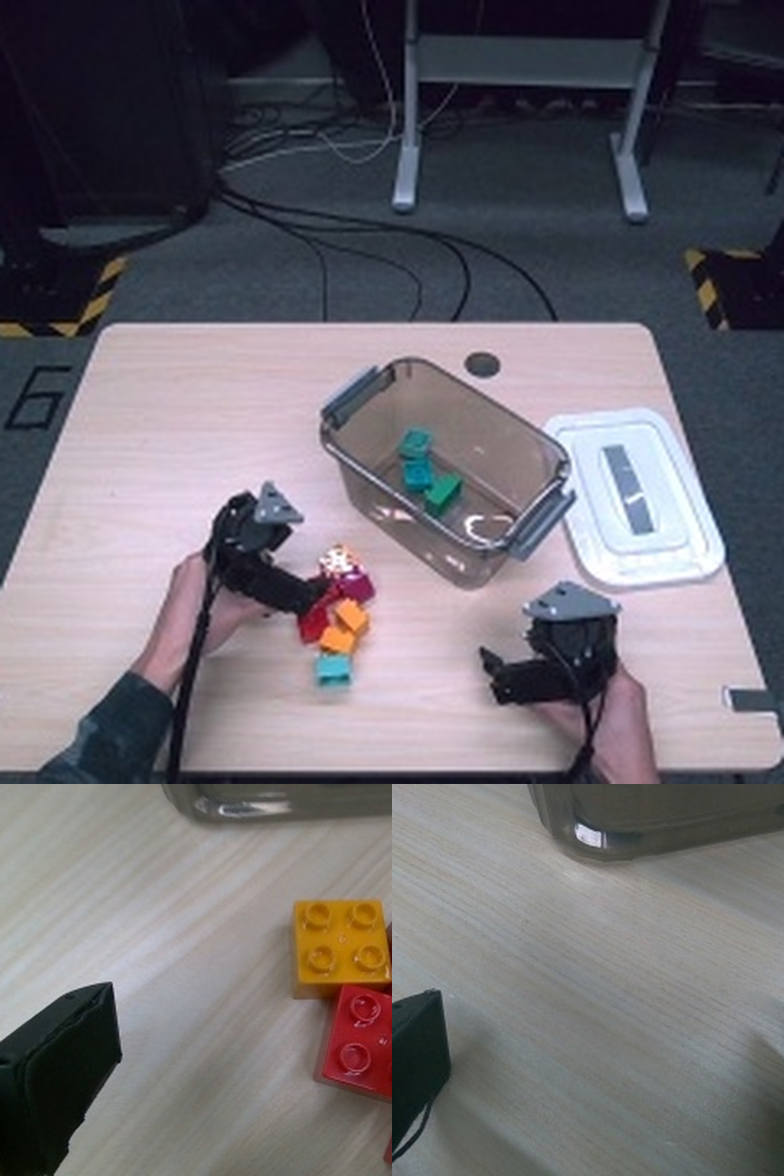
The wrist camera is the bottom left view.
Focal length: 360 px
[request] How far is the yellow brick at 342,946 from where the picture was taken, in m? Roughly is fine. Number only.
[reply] 0.12
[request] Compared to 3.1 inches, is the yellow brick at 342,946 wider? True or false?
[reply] False.
